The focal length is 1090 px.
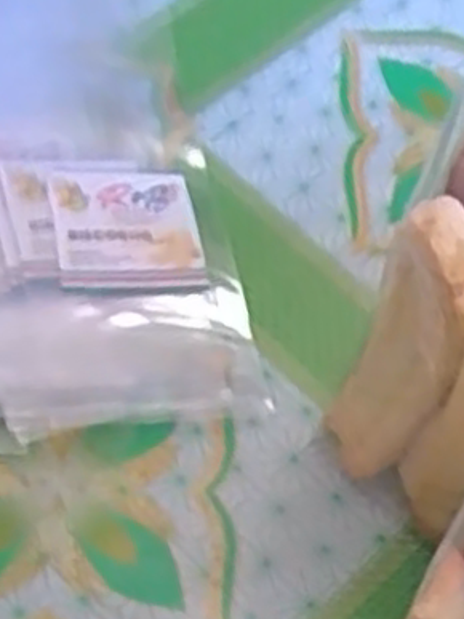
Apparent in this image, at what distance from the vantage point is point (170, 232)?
0.537 metres

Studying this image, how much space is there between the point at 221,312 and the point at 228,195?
0.075 meters

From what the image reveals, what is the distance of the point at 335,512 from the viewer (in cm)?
46.3

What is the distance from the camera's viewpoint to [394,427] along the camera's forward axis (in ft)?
1.483

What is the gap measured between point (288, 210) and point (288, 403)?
0.381ft

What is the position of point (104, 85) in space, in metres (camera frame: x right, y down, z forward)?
(-0.068, -0.117, 0.597)

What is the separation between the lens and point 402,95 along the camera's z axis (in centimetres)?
62.5

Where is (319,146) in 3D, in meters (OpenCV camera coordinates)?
(0.045, -0.084, 0.593)

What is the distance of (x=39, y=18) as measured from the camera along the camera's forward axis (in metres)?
0.605

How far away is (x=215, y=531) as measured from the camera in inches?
17.75

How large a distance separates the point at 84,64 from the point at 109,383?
0.208 meters

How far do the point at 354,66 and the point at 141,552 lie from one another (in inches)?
12.30

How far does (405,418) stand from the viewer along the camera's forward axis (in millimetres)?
447

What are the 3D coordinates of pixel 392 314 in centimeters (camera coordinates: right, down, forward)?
(6.1, 0.2, 42.2)

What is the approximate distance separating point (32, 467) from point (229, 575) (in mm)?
95

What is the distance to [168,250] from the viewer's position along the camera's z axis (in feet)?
1.741

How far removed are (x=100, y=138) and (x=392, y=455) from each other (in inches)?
8.88

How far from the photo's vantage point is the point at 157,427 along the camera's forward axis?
0.470m
